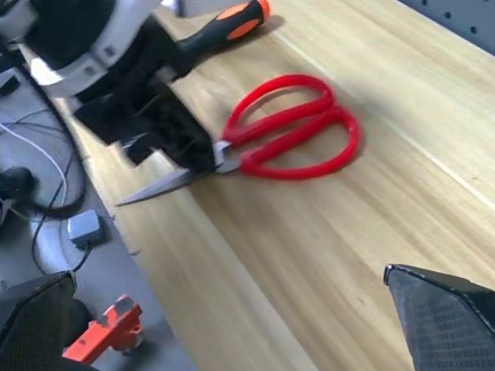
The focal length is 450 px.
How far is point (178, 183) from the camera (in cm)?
30.3
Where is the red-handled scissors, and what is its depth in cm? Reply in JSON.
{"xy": [322, 113], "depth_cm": 30.8}
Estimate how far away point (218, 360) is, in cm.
23.8
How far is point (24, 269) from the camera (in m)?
1.077
